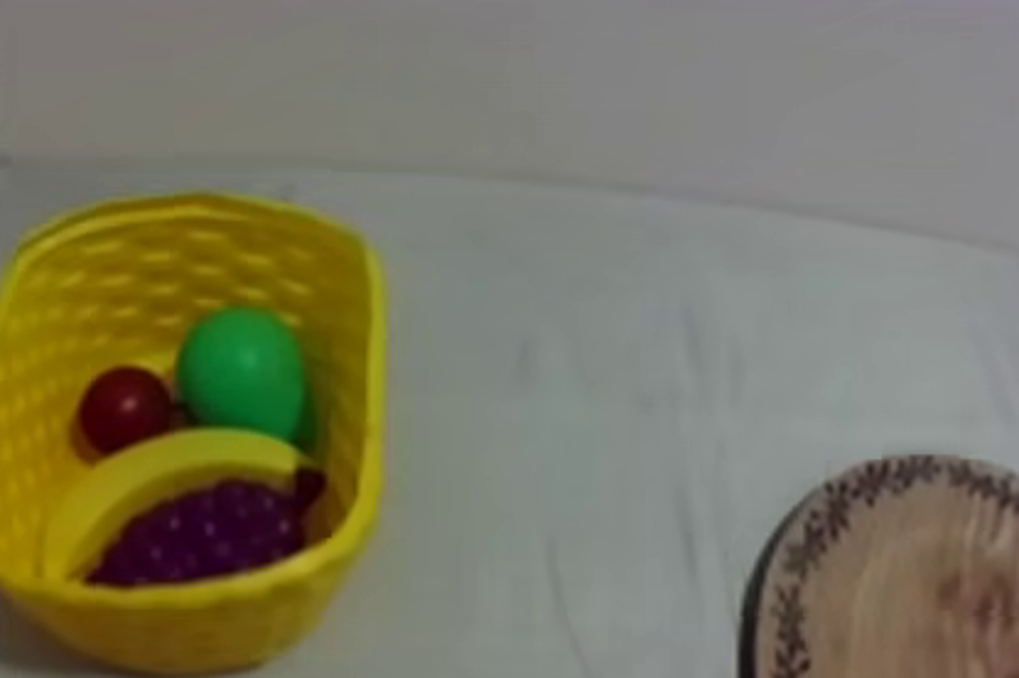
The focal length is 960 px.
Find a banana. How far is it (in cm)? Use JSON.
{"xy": [185, 460], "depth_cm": 44.3}
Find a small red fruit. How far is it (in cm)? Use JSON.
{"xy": [126, 409], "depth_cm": 45.0}
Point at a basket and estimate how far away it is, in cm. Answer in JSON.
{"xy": [133, 264], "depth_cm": 47.4}
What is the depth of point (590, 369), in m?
0.534
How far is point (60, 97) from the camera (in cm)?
61.9
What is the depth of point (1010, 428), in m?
0.504
